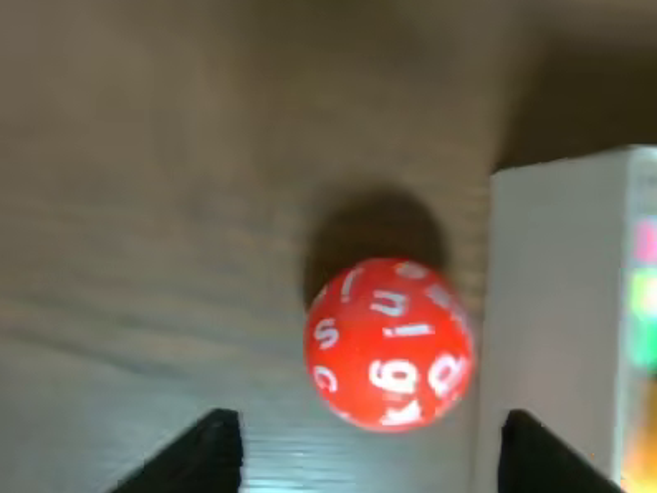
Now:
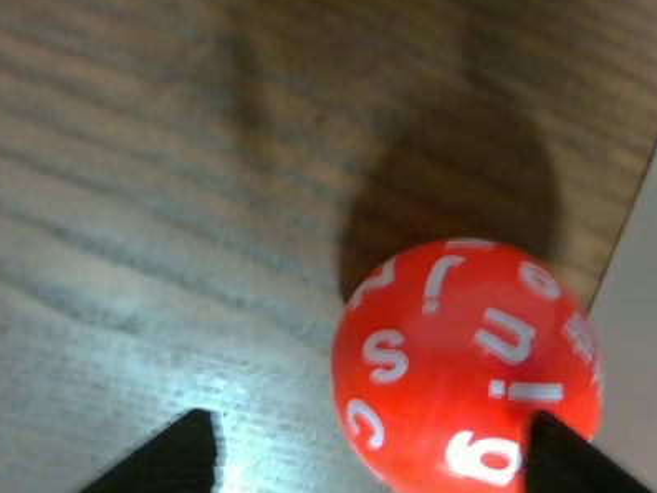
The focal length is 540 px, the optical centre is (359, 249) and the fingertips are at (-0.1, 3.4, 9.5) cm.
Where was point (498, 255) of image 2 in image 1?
[384, 262]
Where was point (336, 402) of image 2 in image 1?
[309, 373]
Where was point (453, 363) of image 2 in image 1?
[361, 325]
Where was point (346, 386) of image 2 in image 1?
[310, 360]
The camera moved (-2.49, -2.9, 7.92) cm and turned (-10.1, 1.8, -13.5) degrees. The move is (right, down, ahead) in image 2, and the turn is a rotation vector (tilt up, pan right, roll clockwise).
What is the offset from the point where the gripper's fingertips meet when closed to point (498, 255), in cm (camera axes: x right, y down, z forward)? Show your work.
Same point in image 1: (384, 262)
Lens distortion: small
With the camera's turn undone = (384, 262) rotated by (10.1, -1.8, 13.5) degrees = (375, 171)
Disparity in x = 375 - 498 = -123 px
Pixels from centre = 375 - 359 = 16 px
Depth = (focal length · move right - pixels from centre · move ahead) / disparity = (540 · (-2.49) - 16 · 7.92) / (-123) = (-1344.6 - 126.72) / (-123) = -1471.32 / (-123) = 12.0 cm
Right of the camera = (x - centre x) · depth / focal length = (498 - 359) · 12.0 / 540 = 3.1 cm
Down from the camera = (y - centre y) · depth / focal length = (255 - 249) · 12.0 / 540 = 0.1 cm
From the fingertips = (right, down, depth) - fingertips = (3.1, 0.1, 12.0) - (-0.1, 3.4, 9.5) = (3.2, -3.3, 2.5) cm
Between the fingers? no
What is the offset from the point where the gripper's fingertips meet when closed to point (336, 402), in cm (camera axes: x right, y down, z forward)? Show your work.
Same point in image 1: (309, 373)
Lens distortion: small
With the camera's turn undone = (309, 373) rotated by (10.1, -1.8, 13.5) degrees = (277, 260)
Disparity in y = 260 - 402 = -142 px
Pixels from centre = 260 - 249 = 11 px
Depth = (focal length · move down - pixels from centre · move ahead) / disparity = (540 · (-2.9) - 11 · 7.92) / (-142) = (-1566 - 87.12) / (-142) = -1653.12 / (-142) = 11.6 cm
Right of the camera = (x - centre x) · depth / focal length = (336 - 359) · 11.6 / 540 = -0.5 cm
Down from the camera = (y - centre y) · depth / focal length = (402 - 249) · 11.6 / 540 = 3.3 cm
From the fingertips = (right, down, depth) - fingertips = (-0.5, 3.3, 11.6) - (-0.1, 3.4, 9.5) = (-0.4, -0.1, 2.1) cm
Between the fingers? no
